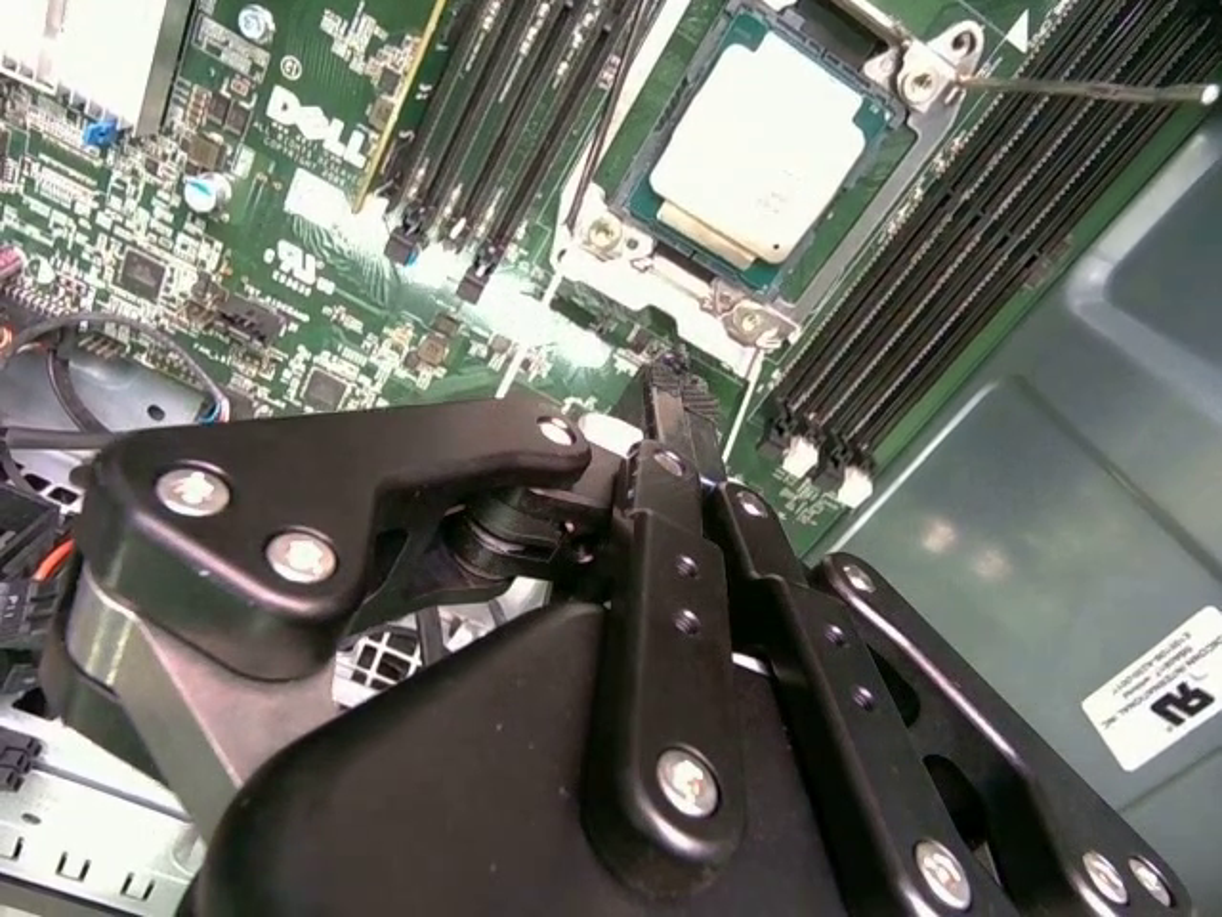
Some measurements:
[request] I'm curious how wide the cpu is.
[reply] 1.6 inches
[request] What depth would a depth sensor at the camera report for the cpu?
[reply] 7.3 inches
